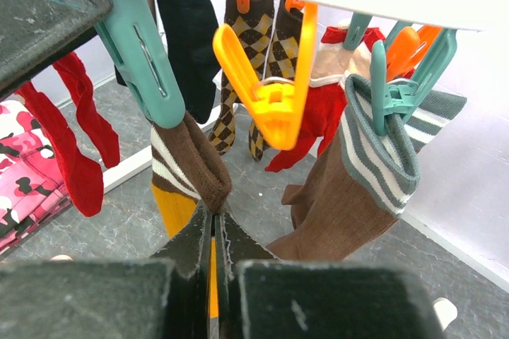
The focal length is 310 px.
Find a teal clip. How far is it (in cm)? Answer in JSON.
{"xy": [126, 30], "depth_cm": 9.9}
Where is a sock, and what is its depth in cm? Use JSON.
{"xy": [70, 67], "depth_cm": 21.3}
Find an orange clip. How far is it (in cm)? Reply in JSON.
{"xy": [272, 97], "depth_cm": 12.2}
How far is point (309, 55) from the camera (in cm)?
10.5
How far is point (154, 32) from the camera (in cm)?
10.6
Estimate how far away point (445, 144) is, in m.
0.46
